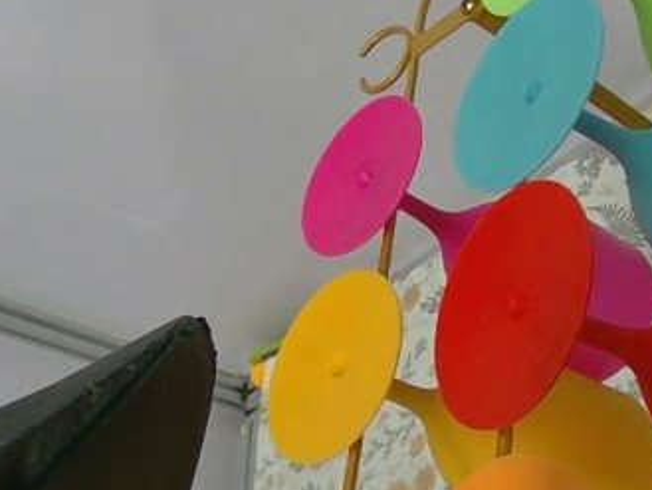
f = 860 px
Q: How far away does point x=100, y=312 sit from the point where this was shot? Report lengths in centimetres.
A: 102.8 cm.
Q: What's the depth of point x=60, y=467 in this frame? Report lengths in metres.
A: 0.098 m.
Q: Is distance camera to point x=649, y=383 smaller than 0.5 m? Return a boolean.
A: True
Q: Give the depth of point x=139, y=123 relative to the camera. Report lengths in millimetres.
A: 787 mm.
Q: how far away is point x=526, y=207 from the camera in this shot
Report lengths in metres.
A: 0.253 m.
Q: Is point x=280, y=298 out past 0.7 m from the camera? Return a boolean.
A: True
